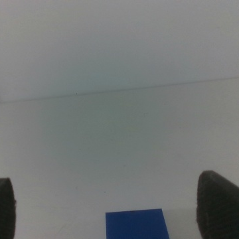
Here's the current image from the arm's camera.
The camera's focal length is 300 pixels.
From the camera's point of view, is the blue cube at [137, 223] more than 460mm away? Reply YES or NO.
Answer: NO.
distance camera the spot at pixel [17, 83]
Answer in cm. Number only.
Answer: 60.2
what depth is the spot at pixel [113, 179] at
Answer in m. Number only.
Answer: 0.392
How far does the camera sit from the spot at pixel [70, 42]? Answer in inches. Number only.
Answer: 22.4
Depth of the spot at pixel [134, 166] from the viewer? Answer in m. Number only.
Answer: 0.411
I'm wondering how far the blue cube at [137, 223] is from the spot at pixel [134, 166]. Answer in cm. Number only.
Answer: 15.4
